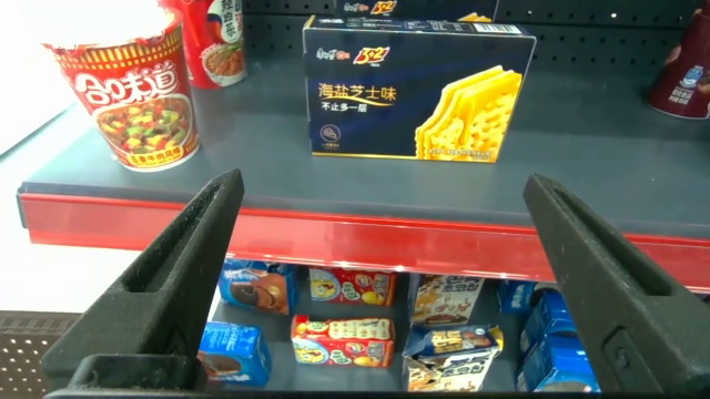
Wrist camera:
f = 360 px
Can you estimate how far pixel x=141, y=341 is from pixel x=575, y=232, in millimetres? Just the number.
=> 107
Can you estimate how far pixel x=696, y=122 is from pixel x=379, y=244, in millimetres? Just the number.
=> 379
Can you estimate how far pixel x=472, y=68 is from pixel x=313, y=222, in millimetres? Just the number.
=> 151
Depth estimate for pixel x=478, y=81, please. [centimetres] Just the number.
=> 25.0
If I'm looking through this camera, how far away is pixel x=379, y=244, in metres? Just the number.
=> 0.254
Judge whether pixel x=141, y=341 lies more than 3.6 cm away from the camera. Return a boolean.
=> true
